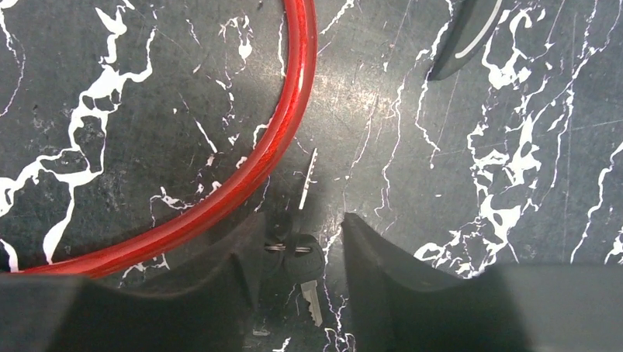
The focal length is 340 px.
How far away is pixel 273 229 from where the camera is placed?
0.176 meters

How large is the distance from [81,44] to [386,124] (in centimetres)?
14.5

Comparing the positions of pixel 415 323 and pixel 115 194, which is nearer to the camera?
pixel 415 323

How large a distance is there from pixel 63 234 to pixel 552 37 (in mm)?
269

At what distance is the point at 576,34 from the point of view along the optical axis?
18.2 centimetres

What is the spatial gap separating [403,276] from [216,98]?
120 mm

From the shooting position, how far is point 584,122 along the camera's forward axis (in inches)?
7.65

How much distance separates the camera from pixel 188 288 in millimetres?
66

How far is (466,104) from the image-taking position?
0.179 m

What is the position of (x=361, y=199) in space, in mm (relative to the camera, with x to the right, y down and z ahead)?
(27, 13, 181)

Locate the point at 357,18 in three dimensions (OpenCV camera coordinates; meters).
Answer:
(0.022, -0.075, 0.161)

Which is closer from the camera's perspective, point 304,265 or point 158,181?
point 158,181

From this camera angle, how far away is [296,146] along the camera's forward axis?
16.9 centimetres

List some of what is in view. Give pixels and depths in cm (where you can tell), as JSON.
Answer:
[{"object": "red cable lock", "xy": [277, 154]}, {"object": "key", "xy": [305, 260], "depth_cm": 18.2}]

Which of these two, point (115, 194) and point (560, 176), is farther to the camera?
point (560, 176)

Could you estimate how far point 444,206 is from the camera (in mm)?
190

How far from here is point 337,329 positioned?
196 millimetres

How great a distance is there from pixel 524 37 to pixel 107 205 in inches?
9.00
